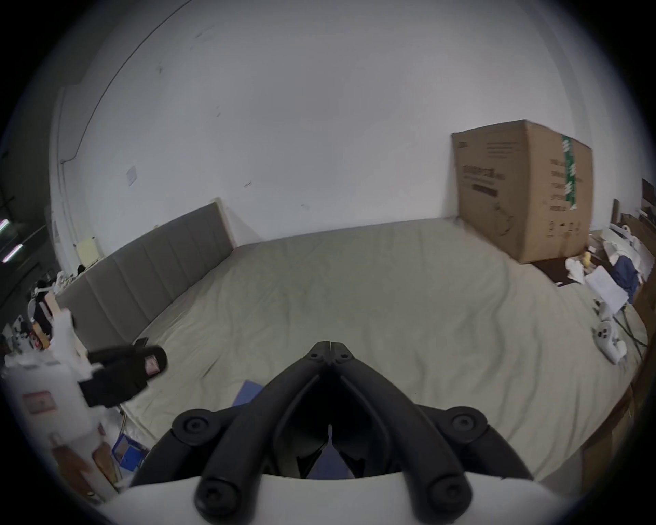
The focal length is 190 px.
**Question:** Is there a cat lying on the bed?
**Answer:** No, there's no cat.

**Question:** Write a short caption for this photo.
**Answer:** A robot gripper faces a bed with a pale sheet and a cardboard box near a white wall.

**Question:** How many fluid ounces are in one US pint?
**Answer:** 16 fluid ounces

**Question:** the depth at pixel (466, 215)?
**Answer:** 87.2 cm

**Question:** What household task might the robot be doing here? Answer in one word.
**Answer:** Bedmaking

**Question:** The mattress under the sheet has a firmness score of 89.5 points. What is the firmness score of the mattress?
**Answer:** The mattress has a firmness score of 89.5 points.

**Question:** depth of the point at (248, 393)
**Answer:** 30.9 cm

